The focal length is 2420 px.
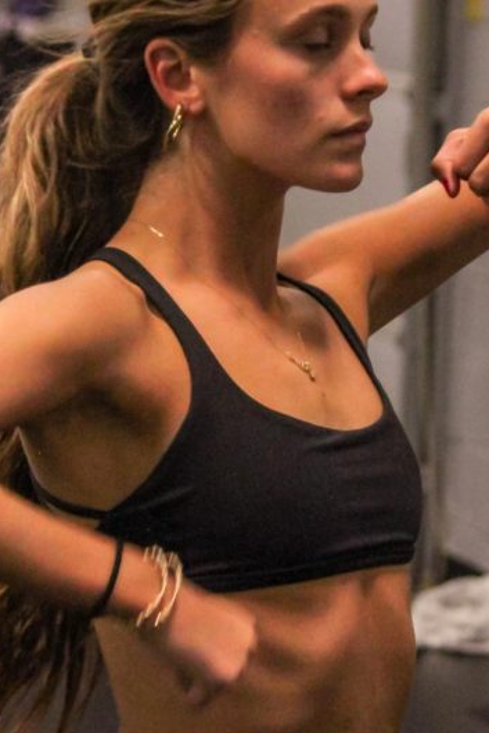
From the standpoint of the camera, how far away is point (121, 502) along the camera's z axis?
6.12ft

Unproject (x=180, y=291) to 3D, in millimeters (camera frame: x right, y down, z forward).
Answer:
(-51, -60, 1931)

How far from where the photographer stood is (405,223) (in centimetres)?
225

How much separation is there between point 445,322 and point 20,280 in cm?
467

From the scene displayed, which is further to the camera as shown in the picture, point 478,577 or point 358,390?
point 478,577

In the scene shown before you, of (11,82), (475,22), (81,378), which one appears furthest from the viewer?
(475,22)

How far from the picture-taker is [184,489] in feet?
6.05

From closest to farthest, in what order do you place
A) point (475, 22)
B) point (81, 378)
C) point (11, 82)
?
point (81, 378), point (11, 82), point (475, 22)

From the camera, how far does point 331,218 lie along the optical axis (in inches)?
284

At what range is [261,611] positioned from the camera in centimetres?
187

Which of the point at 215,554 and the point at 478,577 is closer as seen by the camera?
the point at 215,554

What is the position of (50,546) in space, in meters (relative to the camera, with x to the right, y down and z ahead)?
(-0.13, 0.12, 1.67)

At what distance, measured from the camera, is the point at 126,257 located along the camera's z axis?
191 centimetres

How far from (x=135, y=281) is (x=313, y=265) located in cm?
36

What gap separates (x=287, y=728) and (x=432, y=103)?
4766mm

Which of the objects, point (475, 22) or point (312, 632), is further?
point (475, 22)

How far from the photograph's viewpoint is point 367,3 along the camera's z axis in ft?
6.39

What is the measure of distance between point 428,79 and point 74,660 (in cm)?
451

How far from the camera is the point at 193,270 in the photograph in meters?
1.97

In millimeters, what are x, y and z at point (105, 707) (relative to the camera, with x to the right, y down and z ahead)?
(-320, 788, 5612)

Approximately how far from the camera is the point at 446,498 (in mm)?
6692

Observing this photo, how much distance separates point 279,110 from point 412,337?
4759mm

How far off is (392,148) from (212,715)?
15.8 ft
